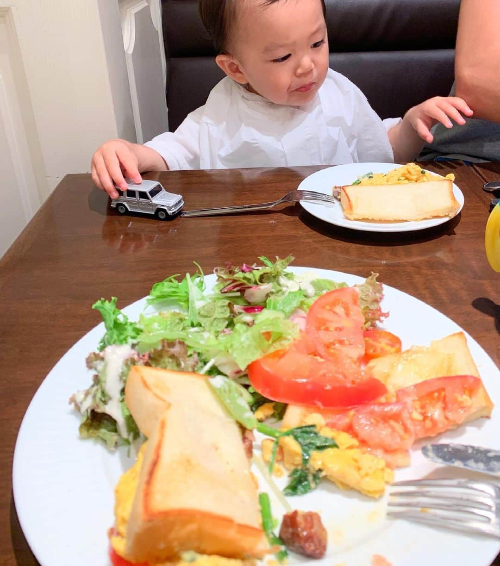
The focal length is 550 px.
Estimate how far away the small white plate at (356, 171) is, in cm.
53.0
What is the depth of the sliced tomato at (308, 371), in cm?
32.1
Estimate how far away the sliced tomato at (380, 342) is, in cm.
35.3
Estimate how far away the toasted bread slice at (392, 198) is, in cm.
51.1
